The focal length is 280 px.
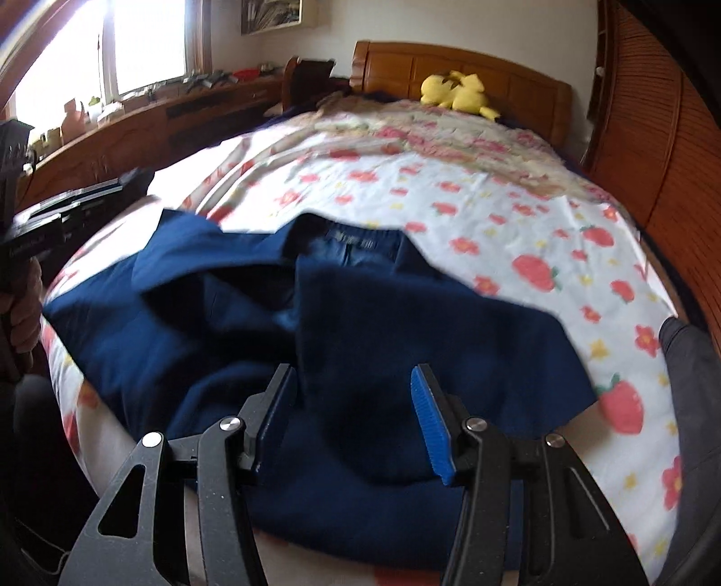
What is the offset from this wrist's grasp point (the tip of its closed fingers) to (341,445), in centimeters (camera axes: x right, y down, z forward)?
(-0.9, 5.0, 2.5)

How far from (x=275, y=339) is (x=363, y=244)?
0.614ft

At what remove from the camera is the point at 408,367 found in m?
0.184

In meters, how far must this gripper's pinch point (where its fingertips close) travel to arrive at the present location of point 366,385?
0.046

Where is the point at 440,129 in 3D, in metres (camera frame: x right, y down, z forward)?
(0.395, -0.792, 1.040)

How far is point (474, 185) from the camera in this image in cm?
55.0

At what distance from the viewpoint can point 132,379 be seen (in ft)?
0.508

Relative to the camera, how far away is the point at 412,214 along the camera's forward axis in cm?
42.6

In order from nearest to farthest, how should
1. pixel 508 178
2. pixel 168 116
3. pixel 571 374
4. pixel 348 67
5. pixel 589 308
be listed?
pixel 571 374 → pixel 589 308 → pixel 508 178 → pixel 168 116 → pixel 348 67

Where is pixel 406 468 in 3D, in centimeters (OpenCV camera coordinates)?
(3.1, 9.9, 14.4)

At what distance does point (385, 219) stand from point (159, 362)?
355 millimetres

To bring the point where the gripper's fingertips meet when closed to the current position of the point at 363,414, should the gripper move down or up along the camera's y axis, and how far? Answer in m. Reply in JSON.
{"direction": "down", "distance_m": 0.033}

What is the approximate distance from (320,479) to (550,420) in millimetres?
169

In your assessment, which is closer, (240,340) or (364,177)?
(240,340)

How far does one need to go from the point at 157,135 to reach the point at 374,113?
106.5 cm

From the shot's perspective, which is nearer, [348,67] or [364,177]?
[364,177]

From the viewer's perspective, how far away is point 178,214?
1.107 feet

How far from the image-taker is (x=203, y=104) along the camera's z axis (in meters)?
1.005

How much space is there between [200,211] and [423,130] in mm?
987

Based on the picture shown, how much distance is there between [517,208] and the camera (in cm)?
47.8

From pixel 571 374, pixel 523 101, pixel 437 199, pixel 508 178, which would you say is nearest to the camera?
pixel 571 374

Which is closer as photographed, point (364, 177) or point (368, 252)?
point (368, 252)

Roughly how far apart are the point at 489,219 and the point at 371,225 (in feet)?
0.724

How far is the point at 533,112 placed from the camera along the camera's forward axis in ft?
3.808

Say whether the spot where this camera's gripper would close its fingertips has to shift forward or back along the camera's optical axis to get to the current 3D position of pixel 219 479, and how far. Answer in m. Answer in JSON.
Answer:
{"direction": "back", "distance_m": 0.077}

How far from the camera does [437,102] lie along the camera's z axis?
123.1 cm

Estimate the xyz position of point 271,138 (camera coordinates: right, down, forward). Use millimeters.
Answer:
(-274, -551, 778)
